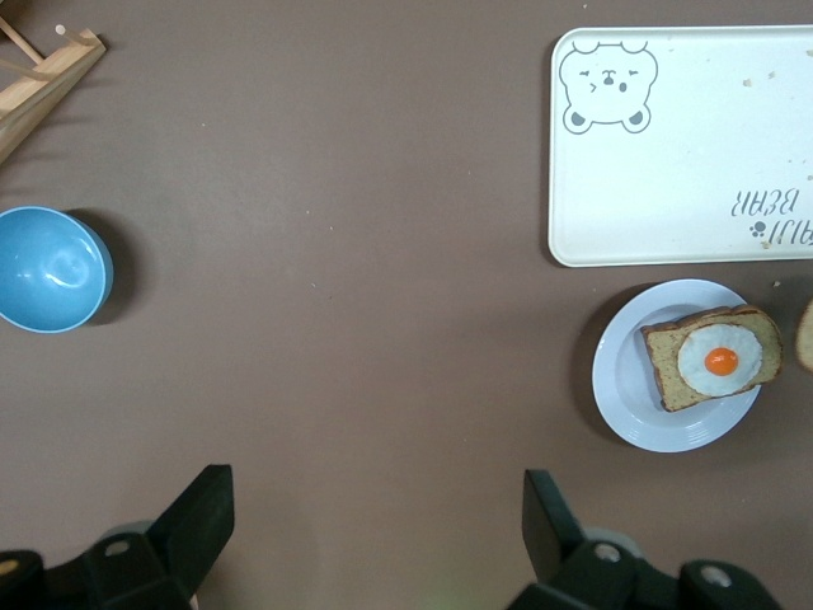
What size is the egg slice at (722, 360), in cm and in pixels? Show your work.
Actual size ≈ 10.0 cm
Edges: (678, 360), (761, 360)
Apparent size = 761 - 678 = 83 px
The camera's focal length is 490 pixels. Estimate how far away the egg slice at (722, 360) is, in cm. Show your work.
Distance = focal length · actual size / apparent size = 490 · 10.0 / 83 = 59.0 cm
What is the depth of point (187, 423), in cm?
61.0
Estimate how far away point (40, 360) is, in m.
0.586
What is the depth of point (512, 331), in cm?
61.1
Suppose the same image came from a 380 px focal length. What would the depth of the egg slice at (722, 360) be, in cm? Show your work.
Distance = focal length · actual size / apparent size = 380 · 10.0 / 83 = 45.8 cm
